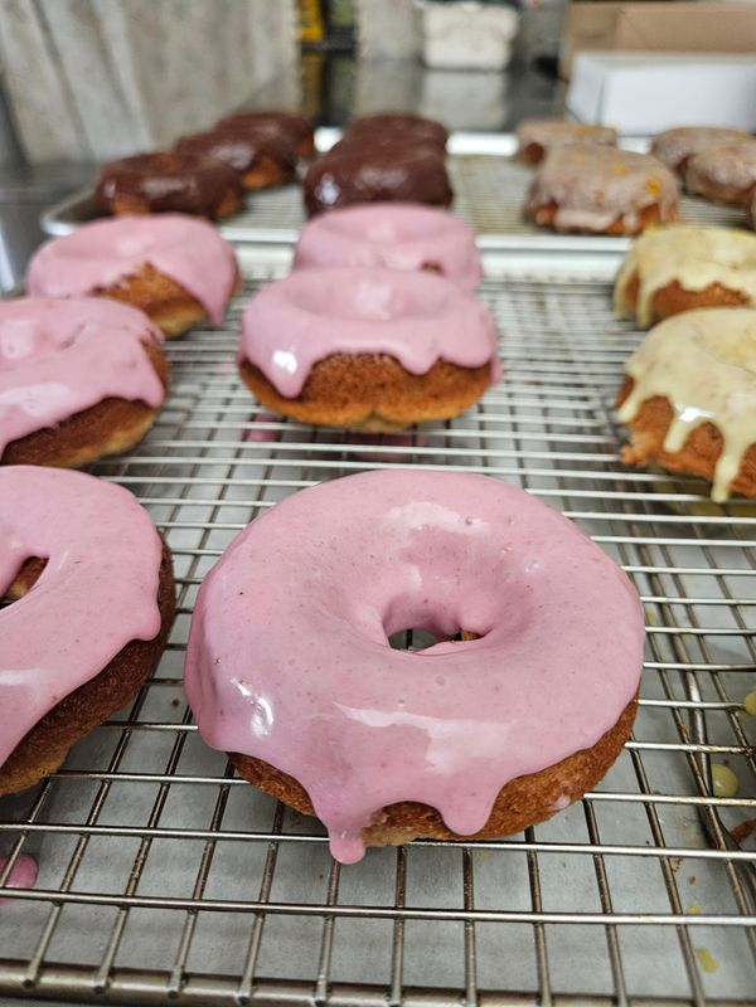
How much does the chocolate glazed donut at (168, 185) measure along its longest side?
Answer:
8.7 cm
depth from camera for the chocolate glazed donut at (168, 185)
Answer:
63.4 cm
